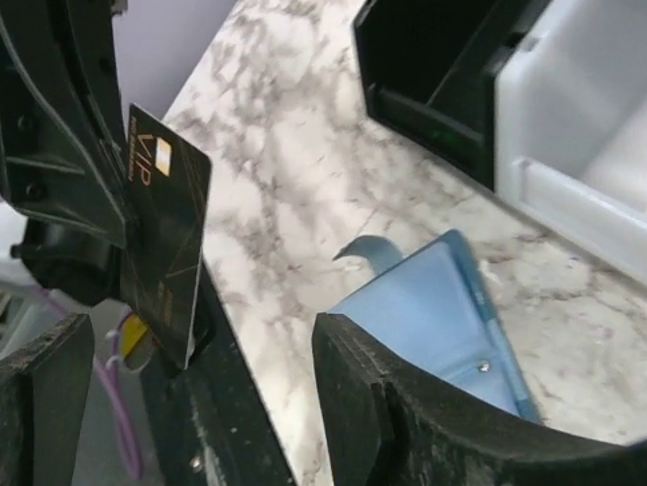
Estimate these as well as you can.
depth to the spot at (352, 127): 442 mm
camera depth of the spot at (42, 350): 104 mm
real distance the spot at (440, 27) to the spot at (42, 350): 330 mm
the spot at (406, 119) z distance from camera: 354 mm
the spot at (440, 27) camera range: 369 mm
more distant: the spot at (103, 414) or the spot at (79, 74): the spot at (103, 414)
depth of the spot at (340, 22): 500 mm
Euclidean distance the spot at (352, 127) to the spot at (406, 119): 93 mm
